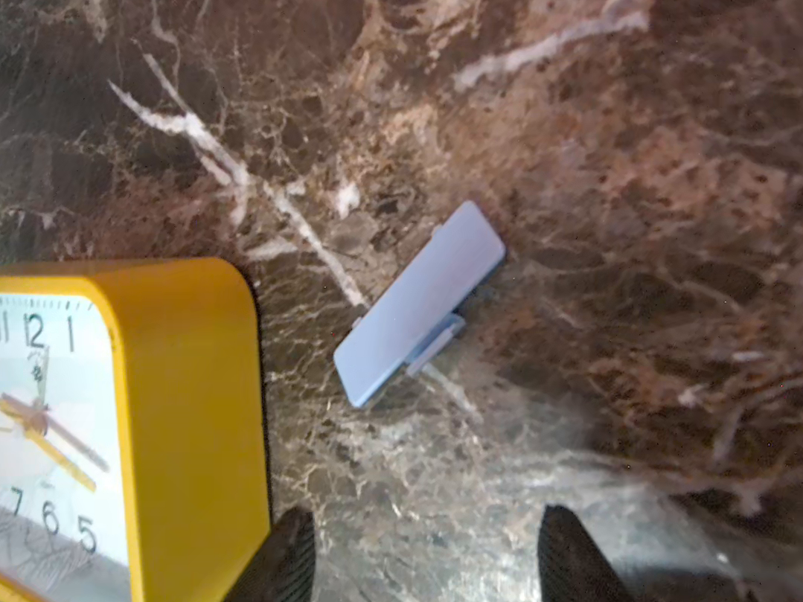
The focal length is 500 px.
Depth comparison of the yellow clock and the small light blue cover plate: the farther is the yellow clock.
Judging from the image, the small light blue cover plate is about 0.06 m long.
